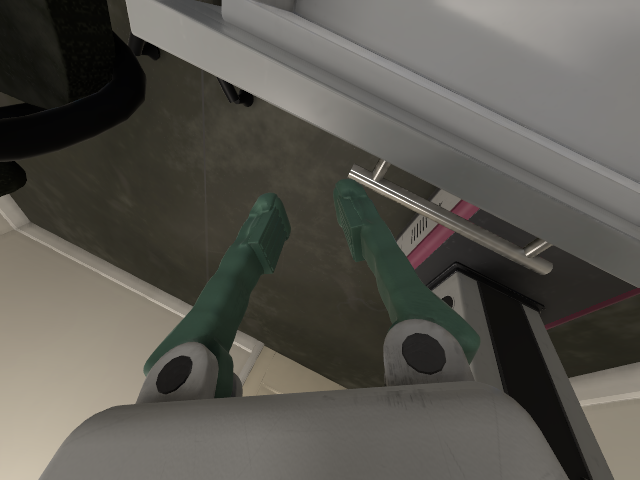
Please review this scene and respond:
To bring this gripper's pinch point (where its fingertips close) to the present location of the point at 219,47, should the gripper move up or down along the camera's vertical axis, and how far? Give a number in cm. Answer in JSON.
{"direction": "up", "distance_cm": 6.9}

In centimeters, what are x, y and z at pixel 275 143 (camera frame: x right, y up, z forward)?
(-14.5, 31.5, 74.4)

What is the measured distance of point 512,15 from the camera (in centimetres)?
12.3

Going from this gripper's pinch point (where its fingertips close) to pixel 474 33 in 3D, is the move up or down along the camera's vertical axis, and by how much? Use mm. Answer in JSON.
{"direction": "up", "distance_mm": 101}

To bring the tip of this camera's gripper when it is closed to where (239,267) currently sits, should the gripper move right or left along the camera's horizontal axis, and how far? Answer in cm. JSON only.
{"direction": "left", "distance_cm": 2.8}

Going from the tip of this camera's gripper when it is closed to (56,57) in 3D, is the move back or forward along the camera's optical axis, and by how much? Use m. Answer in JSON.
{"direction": "forward", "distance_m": 0.129}

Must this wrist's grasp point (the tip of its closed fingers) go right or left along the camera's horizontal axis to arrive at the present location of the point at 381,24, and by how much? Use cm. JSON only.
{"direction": "right", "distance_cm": 4.4}

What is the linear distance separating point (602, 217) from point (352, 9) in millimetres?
175

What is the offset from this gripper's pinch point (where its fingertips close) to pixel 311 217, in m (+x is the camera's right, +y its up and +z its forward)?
(-0.028, 0.069, 0.748)

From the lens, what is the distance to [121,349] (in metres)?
1.51

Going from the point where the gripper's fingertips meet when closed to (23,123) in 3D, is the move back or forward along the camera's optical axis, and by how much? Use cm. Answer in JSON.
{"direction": "forward", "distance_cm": 9.6}

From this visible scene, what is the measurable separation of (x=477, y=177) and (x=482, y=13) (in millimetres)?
103

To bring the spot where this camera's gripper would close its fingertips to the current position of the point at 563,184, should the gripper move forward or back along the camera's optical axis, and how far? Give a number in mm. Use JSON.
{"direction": "back", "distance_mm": 21}

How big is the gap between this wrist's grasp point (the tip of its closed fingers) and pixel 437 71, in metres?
0.12

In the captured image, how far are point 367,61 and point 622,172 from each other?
0.18 metres

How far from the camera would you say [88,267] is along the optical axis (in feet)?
5.80

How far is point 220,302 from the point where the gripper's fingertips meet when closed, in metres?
0.07

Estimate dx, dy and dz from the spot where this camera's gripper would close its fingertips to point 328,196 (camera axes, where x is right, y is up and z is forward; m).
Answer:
(0.035, 0.135, 0.666)

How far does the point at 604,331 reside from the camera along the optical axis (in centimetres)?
77.3

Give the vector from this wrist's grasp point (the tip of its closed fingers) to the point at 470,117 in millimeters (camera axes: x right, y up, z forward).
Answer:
(77, 41, -25)
